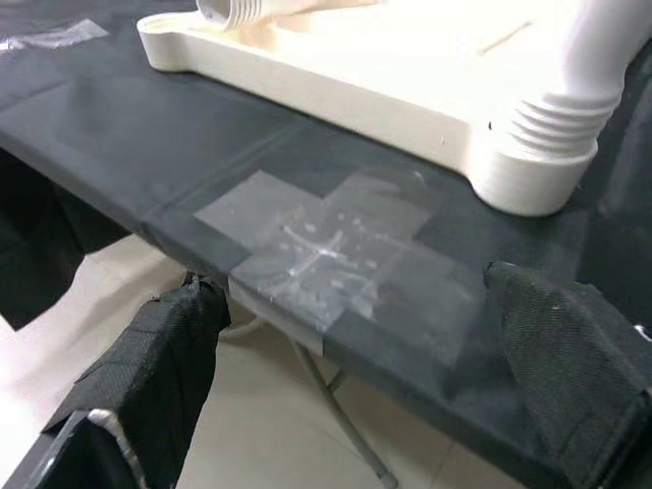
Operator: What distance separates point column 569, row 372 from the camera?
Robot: 7.4 cm.
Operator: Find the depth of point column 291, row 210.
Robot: 25.7 cm.
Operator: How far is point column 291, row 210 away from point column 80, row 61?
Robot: 31.7 cm.
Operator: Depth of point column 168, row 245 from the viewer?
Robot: 25.5 cm.
